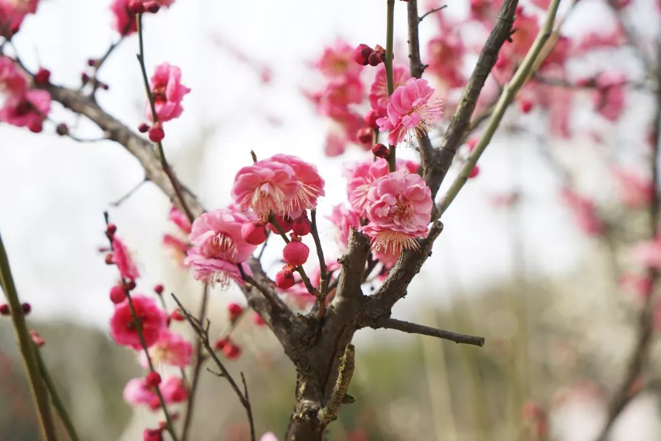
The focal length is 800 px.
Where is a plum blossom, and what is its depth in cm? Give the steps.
Location: (398, 211)
Endpoints: (387, 252), (407, 173)
Size in the image = √((407 − 387)² + (252 − 173)²) = 81 px
Actual size ≈ 2.6 cm
Depth = focal length × actual size / size in the image = 800 × 2.6 / 81 = 25.7 cm
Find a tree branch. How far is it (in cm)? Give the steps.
Location: (426, 331)
Endpoints: (368, 325), (483, 342)
Size in the image = √((483 − 368)² + (342 − 325)²) = 116 px
Actual size ≈ 3.8 cm
Depth = focal length × actual size / size in the image = 800 × 3.8 / 116 = 26.2 cm
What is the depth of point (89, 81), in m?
0.391
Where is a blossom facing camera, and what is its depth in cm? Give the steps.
Location: (410, 111)
Endpoints: (388, 141), (431, 87)
Size in the image = √((431 − 388)² + (141 − 87)²) = 69 px
Actual size ≈ 2.3 cm
Depth = focal length × actual size / size in the image = 800 × 2.3 / 69 = 26.7 cm
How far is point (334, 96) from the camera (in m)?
0.397
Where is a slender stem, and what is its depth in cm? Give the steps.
Location: (155, 121)
Endpoints: (138, 14), (189, 220)
Size in the image = √((189 − 138)² + (220 − 14)²) = 212 px
Actual size ≈ 8.3 cm
Depth = focal length × actual size / size in the image = 800 × 8.3 / 212 = 31.3 cm
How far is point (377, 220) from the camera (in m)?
0.257
